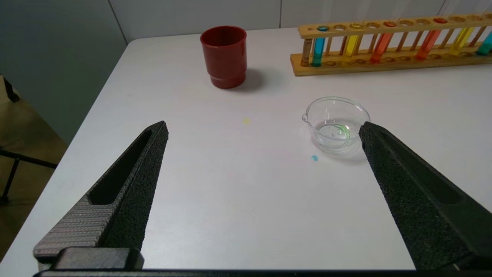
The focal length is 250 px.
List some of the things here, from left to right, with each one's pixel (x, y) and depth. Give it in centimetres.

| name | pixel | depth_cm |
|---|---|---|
| red plastic cup | [224, 50] | 40.8 |
| test tube | [319, 43] | 45.1 |
| clear glass bowl | [334, 123] | 39.8 |
| test tube | [351, 44] | 48.1 |
| test tube | [384, 39] | 44.8 |
| wooden test tube rack | [402, 57] | 49.6 |
| test tube | [420, 54] | 48.8 |
| test tube | [463, 36] | 45.8 |

